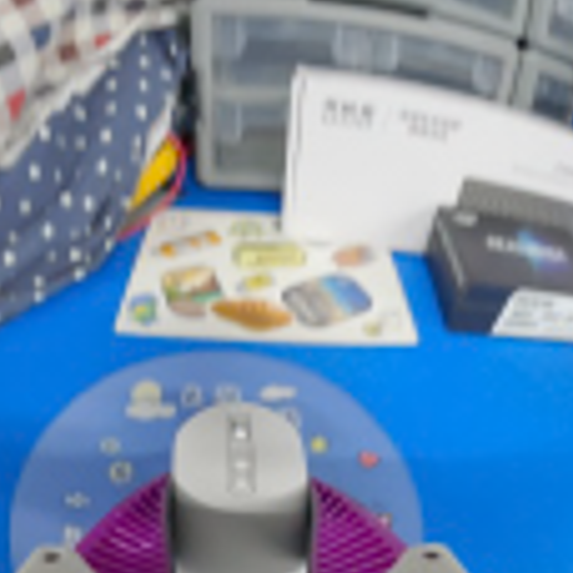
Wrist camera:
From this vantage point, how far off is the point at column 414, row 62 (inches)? 12.8 inches.
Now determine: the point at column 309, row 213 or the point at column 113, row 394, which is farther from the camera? The point at column 309, row 213.
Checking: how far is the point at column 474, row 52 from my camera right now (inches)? 12.3 inches.
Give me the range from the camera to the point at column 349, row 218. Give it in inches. 14.0 inches.
